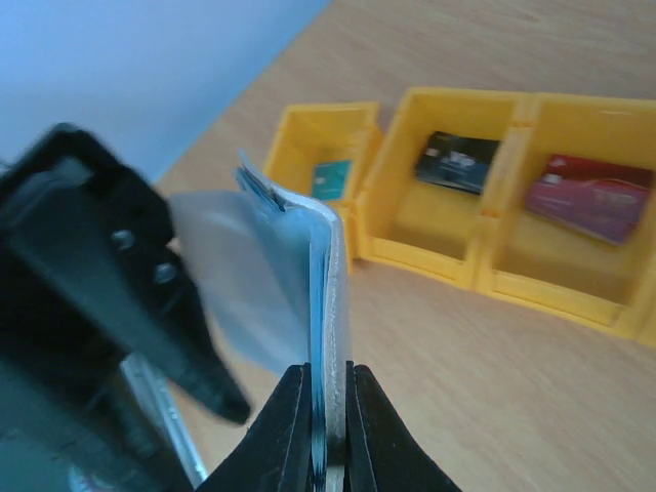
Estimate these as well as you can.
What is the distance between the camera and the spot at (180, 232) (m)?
0.161 m
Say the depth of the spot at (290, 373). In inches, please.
3.3 in
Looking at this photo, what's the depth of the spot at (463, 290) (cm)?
39.3 cm
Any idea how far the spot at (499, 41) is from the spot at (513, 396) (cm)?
40.3 cm
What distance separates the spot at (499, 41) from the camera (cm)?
48.2 cm
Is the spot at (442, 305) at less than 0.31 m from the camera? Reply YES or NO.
NO
